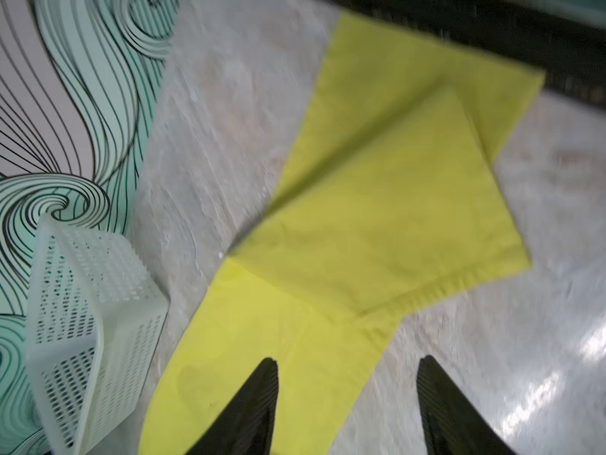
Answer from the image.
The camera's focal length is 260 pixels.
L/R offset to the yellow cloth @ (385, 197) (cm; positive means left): -4.0
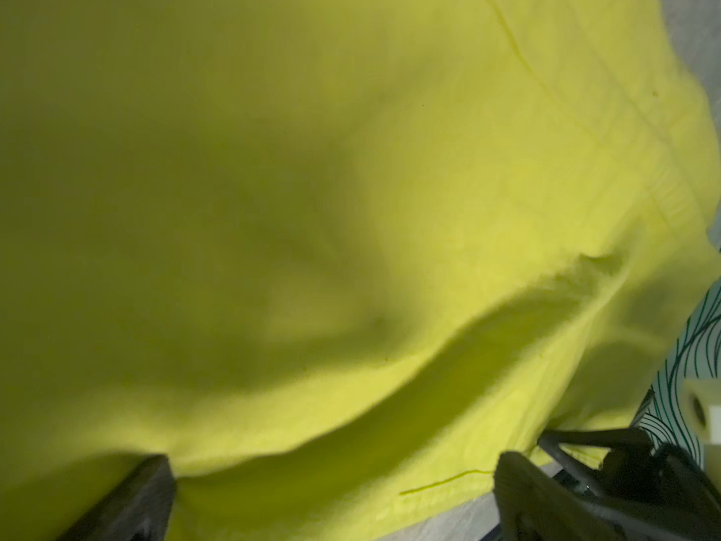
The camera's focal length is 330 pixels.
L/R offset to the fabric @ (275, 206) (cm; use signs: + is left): 1.5
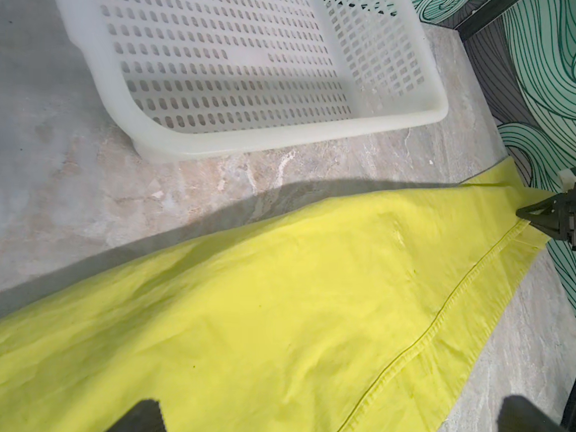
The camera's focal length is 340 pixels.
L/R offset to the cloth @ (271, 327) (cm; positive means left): 5.1
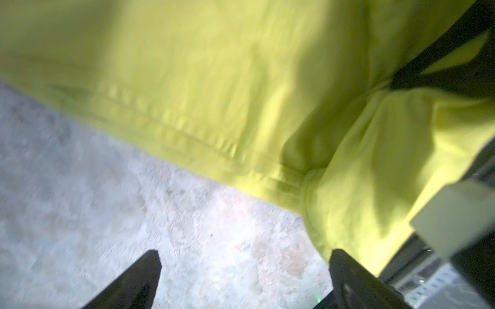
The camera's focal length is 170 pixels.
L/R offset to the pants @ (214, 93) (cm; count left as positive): 2.4
